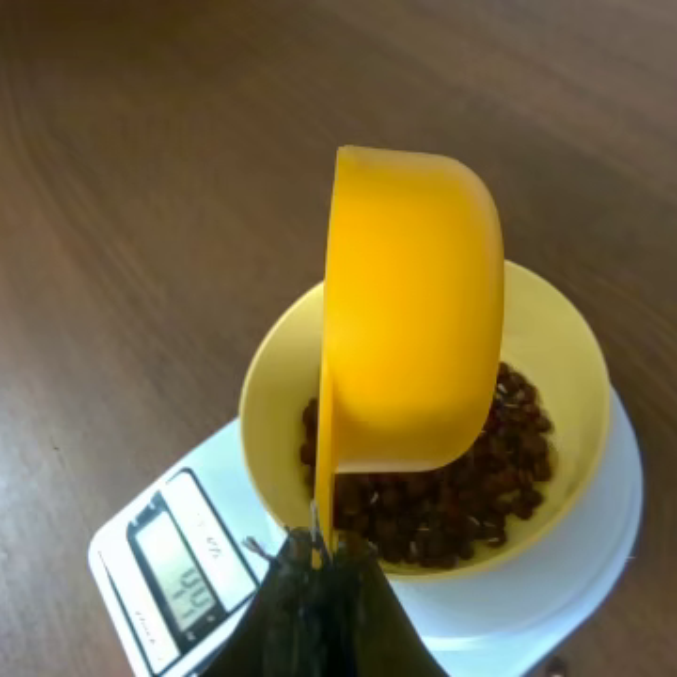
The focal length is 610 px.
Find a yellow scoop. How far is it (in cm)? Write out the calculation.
Location: (410, 330)
Edge pixels: (323, 344), (500, 352)
Size in pixels = √((500 − 323)² + (352 − 344)²) = 177 px
Actual size ≈ 3.3 cm
Depth = focal length × actual size ÷ size in pixels = 610 × 3.3 ÷ 177 = 11.4 cm
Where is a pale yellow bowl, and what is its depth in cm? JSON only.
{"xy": [550, 345], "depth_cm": 21.2}
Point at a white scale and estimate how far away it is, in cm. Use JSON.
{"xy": [177, 574], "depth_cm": 25.6}
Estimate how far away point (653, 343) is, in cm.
27.9
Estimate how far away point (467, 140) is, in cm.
38.1
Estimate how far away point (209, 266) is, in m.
0.376
